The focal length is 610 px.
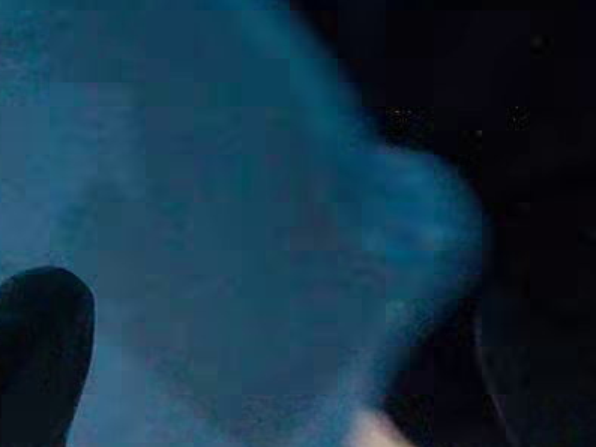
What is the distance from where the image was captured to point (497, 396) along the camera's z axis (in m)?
0.093

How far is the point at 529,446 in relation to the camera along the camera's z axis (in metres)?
0.083

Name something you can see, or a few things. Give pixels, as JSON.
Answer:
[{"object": "blue cloth", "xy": [152, 216]}]

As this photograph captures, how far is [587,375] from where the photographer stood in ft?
0.244

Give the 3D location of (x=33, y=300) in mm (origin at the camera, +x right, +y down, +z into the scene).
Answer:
(-34, 10, 75)

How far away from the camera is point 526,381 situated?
0.279ft

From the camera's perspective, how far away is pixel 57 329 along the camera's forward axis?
7.8 cm

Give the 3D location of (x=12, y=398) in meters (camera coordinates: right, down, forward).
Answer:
(-0.032, 0.020, 0.065)

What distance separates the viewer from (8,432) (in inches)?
2.52

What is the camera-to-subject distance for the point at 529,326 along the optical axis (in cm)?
8.4

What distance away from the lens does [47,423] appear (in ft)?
0.249
